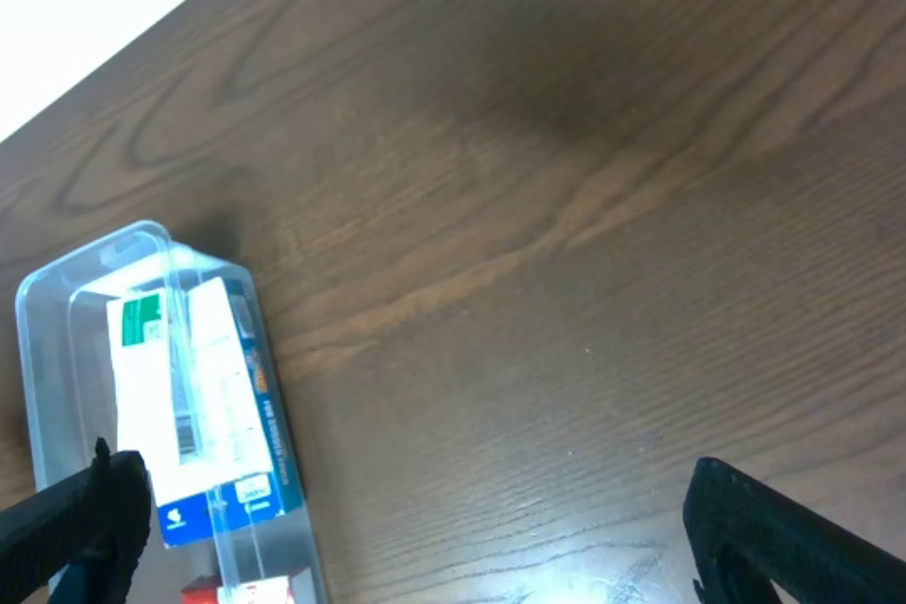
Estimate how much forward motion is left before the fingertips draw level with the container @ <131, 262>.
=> 0.279 m
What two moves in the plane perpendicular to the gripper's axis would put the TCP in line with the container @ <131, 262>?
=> Left: 0.199 m, down: 0.061 m
